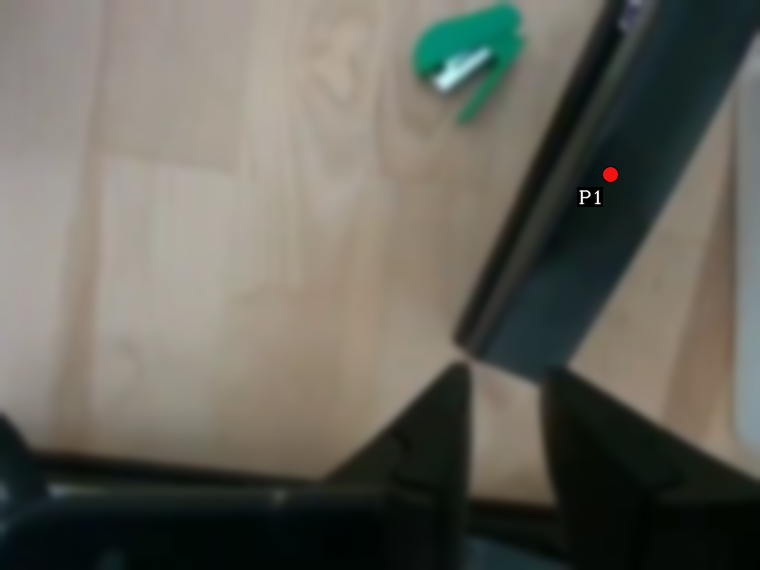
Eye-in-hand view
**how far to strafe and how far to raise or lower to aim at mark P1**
1.4 inches to the right, 1.4 inches up.

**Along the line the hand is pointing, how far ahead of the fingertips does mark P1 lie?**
2.2 inches.

